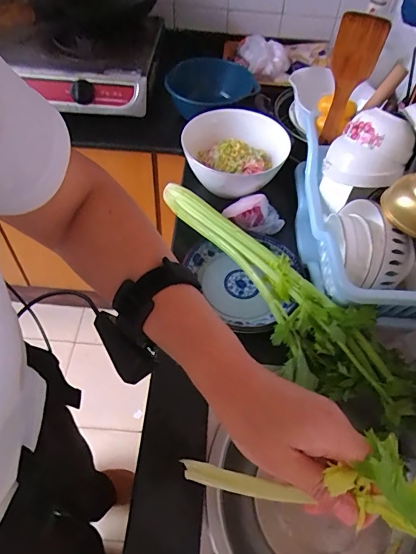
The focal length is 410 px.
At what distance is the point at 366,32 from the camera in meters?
0.59

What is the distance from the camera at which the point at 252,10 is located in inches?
49.54

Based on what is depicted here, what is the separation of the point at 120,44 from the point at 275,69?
0.42 metres

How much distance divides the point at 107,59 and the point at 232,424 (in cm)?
101.6

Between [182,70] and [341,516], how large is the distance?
1.09m

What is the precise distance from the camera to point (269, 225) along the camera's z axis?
777 mm

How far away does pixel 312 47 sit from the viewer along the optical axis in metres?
1.25

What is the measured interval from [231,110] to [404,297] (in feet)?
1.83

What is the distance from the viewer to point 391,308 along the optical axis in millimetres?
646

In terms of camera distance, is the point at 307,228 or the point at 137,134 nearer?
the point at 307,228

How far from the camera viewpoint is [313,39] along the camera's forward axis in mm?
1286

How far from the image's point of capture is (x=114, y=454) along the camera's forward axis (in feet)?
4.35

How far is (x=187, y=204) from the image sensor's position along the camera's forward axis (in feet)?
2.50

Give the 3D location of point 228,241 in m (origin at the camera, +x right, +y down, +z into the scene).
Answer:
(0.035, -0.060, 0.690)

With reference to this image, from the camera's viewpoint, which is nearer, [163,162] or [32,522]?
[32,522]

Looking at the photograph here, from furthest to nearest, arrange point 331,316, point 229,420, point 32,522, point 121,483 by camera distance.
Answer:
point 121,483, point 32,522, point 331,316, point 229,420

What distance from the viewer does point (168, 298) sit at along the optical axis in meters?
0.33

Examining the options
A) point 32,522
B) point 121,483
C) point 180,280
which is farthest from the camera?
point 121,483

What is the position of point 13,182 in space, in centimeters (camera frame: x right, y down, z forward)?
(-13.5, -6.6, 28.5)

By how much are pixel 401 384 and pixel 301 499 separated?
0.32 metres

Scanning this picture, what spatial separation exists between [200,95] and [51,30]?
1.294 feet

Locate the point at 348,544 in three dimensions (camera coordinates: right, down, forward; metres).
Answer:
(0.198, 0.376, 0.577)

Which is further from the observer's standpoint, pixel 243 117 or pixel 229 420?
pixel 243 117
